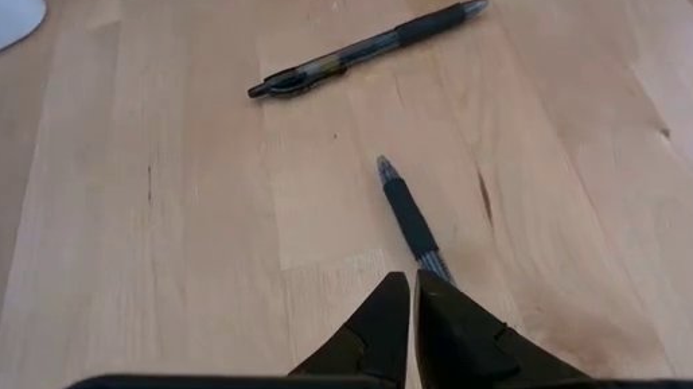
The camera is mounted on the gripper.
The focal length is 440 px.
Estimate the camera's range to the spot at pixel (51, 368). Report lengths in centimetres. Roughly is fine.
Roughly 20 cm.
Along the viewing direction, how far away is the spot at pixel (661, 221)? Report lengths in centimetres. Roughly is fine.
Looks like 17 cm.
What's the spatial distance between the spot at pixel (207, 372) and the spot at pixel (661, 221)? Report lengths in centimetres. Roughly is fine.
I get 20 cm.
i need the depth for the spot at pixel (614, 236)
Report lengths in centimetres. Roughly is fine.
About 18 cm.
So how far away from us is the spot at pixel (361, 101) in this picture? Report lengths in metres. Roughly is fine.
Maybe 0.24 m.
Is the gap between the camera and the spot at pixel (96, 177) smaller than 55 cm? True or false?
true
